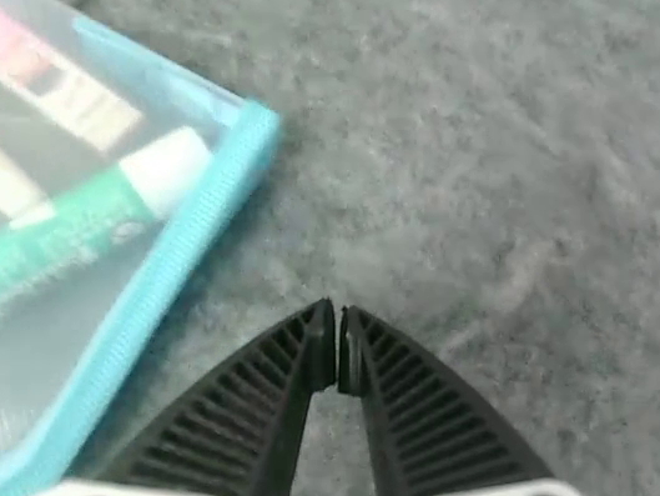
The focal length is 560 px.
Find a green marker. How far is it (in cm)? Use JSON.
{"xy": [71, 230], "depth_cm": 16.3}
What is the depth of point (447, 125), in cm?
19.1
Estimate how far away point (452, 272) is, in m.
0.18
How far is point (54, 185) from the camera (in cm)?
16.7
